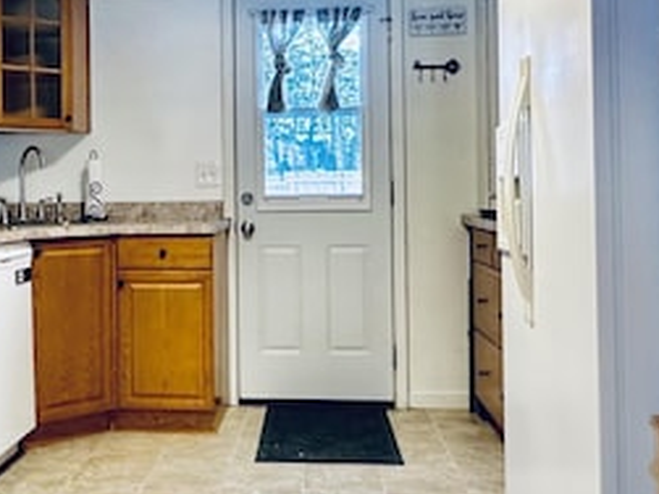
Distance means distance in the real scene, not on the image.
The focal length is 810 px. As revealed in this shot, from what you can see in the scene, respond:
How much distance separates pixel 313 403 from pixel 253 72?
1.74 metres

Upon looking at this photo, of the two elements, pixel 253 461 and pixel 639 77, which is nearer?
pixel 639 77

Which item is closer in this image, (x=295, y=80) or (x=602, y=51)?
(x=602, y=51)

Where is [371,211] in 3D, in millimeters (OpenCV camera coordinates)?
(199, -175, 4187)

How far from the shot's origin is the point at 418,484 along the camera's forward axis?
2918 millimetres

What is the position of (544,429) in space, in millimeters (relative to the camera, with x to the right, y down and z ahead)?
(518, 450, 2005)

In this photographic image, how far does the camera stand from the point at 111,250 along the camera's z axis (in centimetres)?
355

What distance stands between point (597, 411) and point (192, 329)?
2.25 m

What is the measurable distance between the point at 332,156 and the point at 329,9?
2.44 feet

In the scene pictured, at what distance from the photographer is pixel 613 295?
5.34ft

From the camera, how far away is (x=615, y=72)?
164 cm

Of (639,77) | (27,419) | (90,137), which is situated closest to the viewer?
(639,77)

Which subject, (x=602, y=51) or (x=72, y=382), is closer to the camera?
(x=602, y=51)

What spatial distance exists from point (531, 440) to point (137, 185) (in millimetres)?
2669

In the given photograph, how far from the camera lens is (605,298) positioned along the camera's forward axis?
163 centimetres

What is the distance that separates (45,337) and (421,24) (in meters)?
2.39

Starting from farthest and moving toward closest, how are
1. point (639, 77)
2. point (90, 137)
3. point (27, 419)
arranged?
1. point (90, 137)
2. point (27, 419)
3. point (639, 77)

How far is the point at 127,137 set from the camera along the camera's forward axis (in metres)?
4.16

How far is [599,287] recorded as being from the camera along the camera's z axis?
1.63 meters

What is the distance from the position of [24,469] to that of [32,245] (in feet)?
2.94

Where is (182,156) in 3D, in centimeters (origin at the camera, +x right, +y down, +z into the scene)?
(-78, -47, 416)

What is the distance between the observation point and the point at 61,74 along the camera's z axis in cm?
381

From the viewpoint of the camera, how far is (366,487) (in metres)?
2.88
